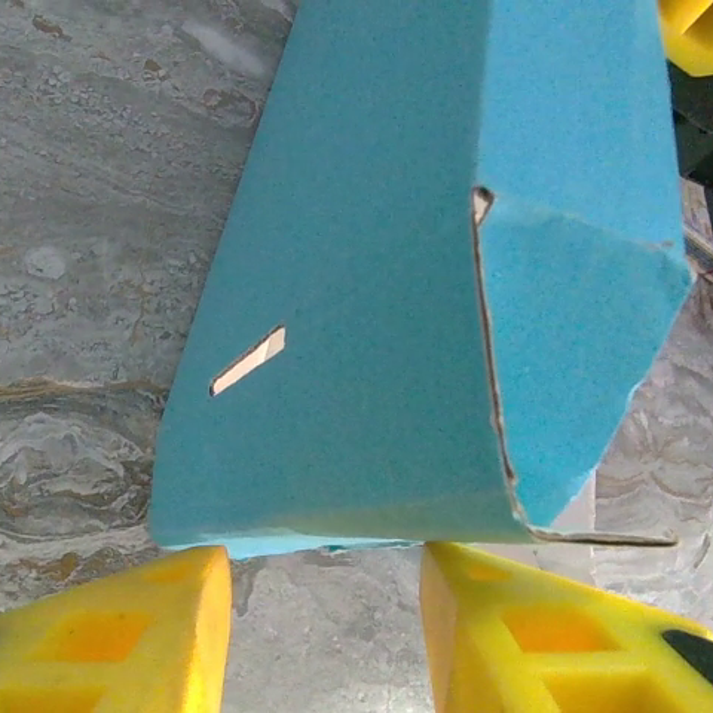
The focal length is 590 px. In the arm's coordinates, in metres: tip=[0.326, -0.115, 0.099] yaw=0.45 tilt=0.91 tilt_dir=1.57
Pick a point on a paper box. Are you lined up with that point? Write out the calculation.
Paper box: pixel (467, 342)
Going straight down, the gripper lands at: (173, 572)
Offset right in the image ~ -0.009 m (measured in the arm's xy plane; from this camera angle, the point appears right of the landing spot)
Offset up in the image ~ 0.022 m
Image right, in the arm's axes = (cos(yaw), sin(yaw)) = (cos(0.45), sin(0.45)) = (0.900, 0.435)
Image up, in the arm's axes = (-sin(yaw), cos(yaw)) = (-0.435, 0.900)
Move = offset right * image right + offset up * image up = -0.009 * (0.900, 0.435) + 0.022 * (-0.435, 0.900) = (-0.018, 0.016) m
Target = tip + move = (0.326, -0.115) + (-0.018, 0.016) = (0.308, -0.099) m
Length of the move = sqrt((-0.018)**2 + 0.016**2) = 0.024 m
Lined up (within 0.02 m)? 0.024 >= 0.02, so no
